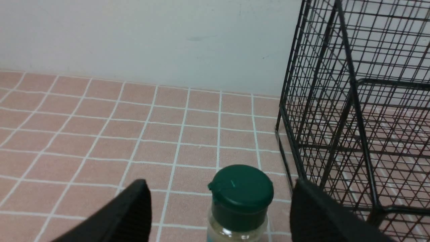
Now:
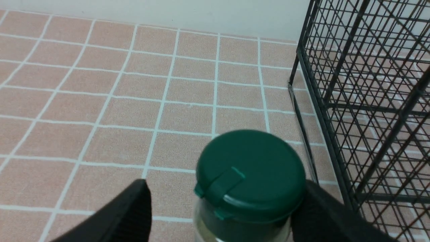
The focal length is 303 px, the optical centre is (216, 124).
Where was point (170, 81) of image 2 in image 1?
[184, 128]
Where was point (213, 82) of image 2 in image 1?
[217, 129]
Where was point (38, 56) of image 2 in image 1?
[82, 110]
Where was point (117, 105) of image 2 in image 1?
[145, 146]
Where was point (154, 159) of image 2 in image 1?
[174, 185]
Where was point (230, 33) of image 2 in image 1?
[229, 90]
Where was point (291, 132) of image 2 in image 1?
[276, 166]
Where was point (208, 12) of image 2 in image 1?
[212, 75]
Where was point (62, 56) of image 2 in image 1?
[101, 110]
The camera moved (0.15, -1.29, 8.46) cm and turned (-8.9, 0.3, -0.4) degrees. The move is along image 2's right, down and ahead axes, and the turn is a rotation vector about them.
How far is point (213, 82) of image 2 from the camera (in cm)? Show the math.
Same point in image 1: (217, 129)
Lens distortion: small
Corrected for the turn = (217, 129) rotated by (8.9, -0.3, 0.4) degrees = (216, 82)
Shift in x = 216 - 213 = 3 px, too small to triangulate
Depth by eye ≈ 31.0 cm
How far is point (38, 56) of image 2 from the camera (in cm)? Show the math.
Same point in image 1: (82, 110)
Lens distortion: small
Corrected for the turn = (82, 110) rotated by (8.9, -0.3, 0.4) degrees = (78, 61)
Shift in x = 78 - 38 = 40 px
Pixels from centre = 78 - 216 = -138 px
Depth = (focal length * move right - pixels from centre * move ahead) / shift = (303 * 0.15 - (-138) * 8.46) / 40 = (45.45 - (-1167.48)) / 40 = 1212.93 / 40 = 30.3 cm
